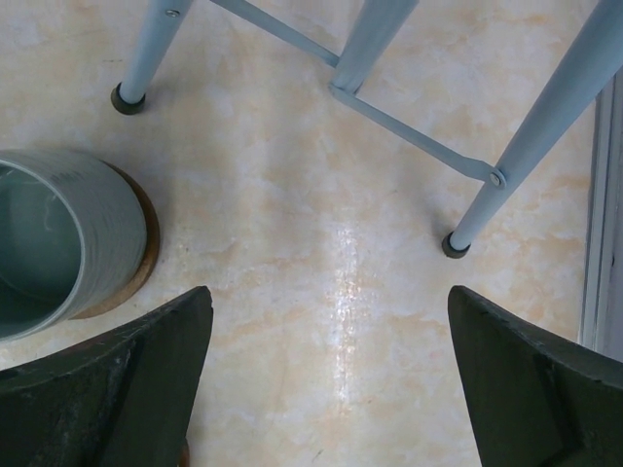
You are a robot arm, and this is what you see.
Along the tool axis, the grey-blue cup at (38, 224) sits beyond the tool tip by 9.9 cm.
In the left-right direction, the grey-blue cup at (38, 224) is displaced from the claw by 19.1 cm left.
